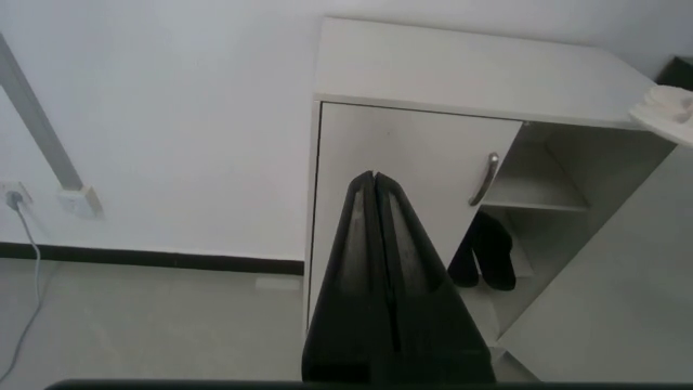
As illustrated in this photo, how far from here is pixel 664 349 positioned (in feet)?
1.888

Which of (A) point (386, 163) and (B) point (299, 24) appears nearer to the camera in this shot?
(A) point (386, 163)

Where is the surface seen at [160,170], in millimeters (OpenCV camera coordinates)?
(-419, -61, 805)

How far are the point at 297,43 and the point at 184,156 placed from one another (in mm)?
362

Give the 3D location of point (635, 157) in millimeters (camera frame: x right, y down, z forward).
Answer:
(435, -59, 527)

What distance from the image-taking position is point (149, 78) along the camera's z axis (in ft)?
2.156

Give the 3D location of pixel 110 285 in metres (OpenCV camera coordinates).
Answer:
(-0.656, 0.247, 0.989)

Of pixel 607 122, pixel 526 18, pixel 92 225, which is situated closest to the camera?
pixel 607 122

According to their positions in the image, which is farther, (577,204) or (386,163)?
(577,204)

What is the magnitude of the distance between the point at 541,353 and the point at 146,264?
1054 millimetres

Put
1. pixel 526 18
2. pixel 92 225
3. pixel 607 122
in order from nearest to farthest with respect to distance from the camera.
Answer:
1. pixel 607 122
2. pixel 526 18
3. pixel 92 225

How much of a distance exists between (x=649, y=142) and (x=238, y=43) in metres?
0.658

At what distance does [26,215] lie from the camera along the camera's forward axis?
911mm

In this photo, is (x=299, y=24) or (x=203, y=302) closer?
(x=299, y=24)

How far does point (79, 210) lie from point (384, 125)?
846mm

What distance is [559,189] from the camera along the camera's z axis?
0.639 m

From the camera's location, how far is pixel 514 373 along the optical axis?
929 mm

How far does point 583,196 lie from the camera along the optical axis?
63.4cm

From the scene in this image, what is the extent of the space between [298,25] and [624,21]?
55.0 centimetres

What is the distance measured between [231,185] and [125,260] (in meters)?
0.461

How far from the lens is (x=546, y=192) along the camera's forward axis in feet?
2.054

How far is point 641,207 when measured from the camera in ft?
1.699

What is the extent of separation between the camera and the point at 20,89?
2.179ft
